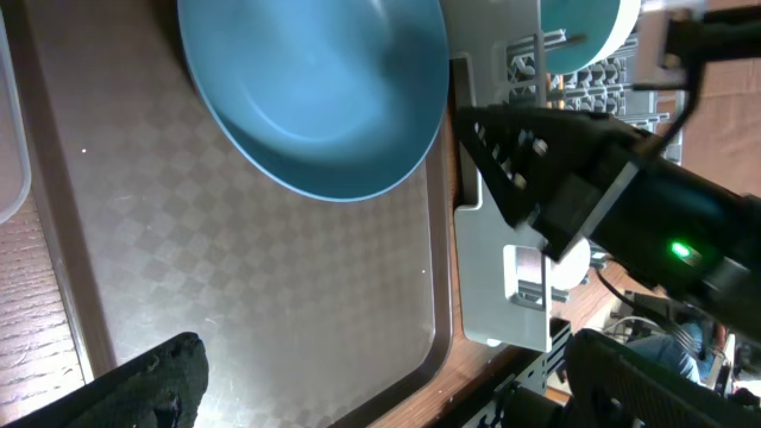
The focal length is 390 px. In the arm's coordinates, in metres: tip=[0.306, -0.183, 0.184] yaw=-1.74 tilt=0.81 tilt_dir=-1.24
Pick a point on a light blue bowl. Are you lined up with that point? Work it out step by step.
Light blue bowl: pixel (321, 71)
Going straight down, the gripper lands at: (171, 245)
Offset right in the image ≈ 0.106 m
Offset up in the image ≈ 0.120 m
Image right, in the arm's axes = (cos(yaw), sin(yaw)) = (cos(-1.74), sin(-1.74)) = (-0.168, -0.986)
Image up, in the arm's axes = (-sin(yaw), cos(yaw)) = (0.986, -0.168)
Move = offset right × image right + offset up × image up = 0.106 × (-0.168, -0.986) + 0.120 × (0.986, -0.168) = (0.101, -0.125) m
Goal = tip + move = (0.306, -0.183) + (0.101, -0.125) = (0.407, -0.308) m
Distance to move = √(0.101² + (-0.125)²) = 0.161 m
Lined up (within 0.02 m)? 0.161 ≥ 0.02, so no
